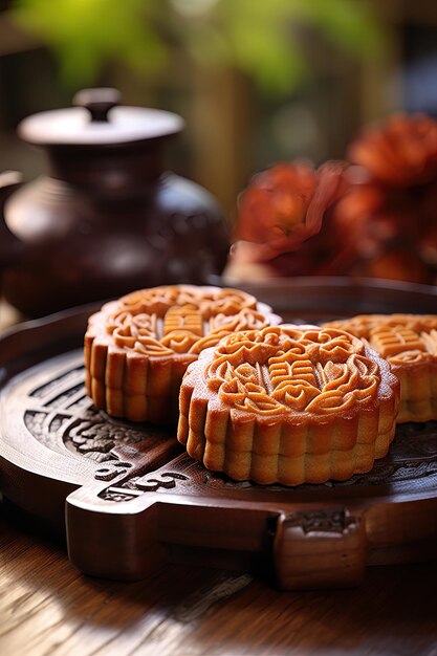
farther from camera (the golden brown mooncake at (288, 407) vs the orange flower at (286, 206)): the orange flower
point (37, 369) z distance from camera: 61 centimeters
the tray handle at (320, 549) distance to camera: 48 centimeters
